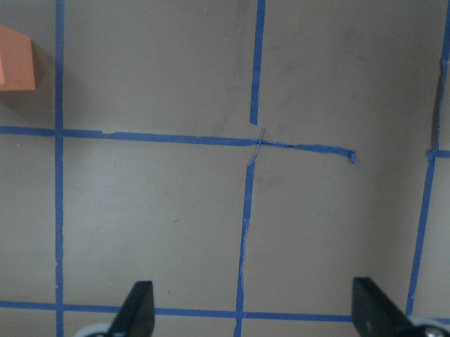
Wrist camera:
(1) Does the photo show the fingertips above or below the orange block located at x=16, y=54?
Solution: Below.
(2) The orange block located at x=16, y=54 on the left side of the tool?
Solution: Yes.
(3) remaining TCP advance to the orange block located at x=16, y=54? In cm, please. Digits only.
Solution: 22
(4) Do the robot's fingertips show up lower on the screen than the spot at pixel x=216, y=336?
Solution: No.
